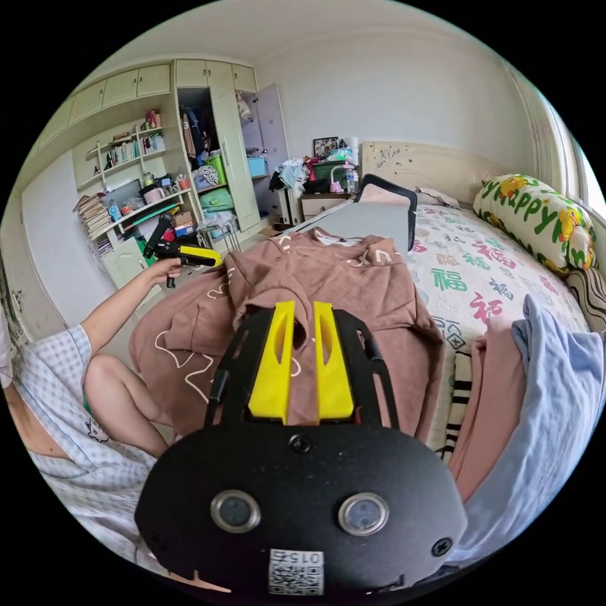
Which is the more faraway one, pixel (x=314, y=212) or pixel (x=243, y=204)? pixel (x=243, y=204)
Estimate the camera's range to pixel (x=192, y=294). [centimeters] 45.6 cm
What's the length of the vector from pixel (x=416, y=394) to pixel (x=192, y=294) (centimeters)? 57.2 cm
Find out if pixel (x=381, y=334) is farther than 70 cm from the camera no
Say the depth of pixel (x=433, y=282). [centimeters] 41.1 cm
Report the point-to-point distance between pixel (x=381, y=334) and pixel (x=314, y=212). [centimeters] 200.8 cm
How far is pixel (x=416, y=394) from me, looking through this camera (centimeters)? 20.9 cm
What distance separates pixel (x=345, y=221) from the camera (centimeters)? 89.6 cm
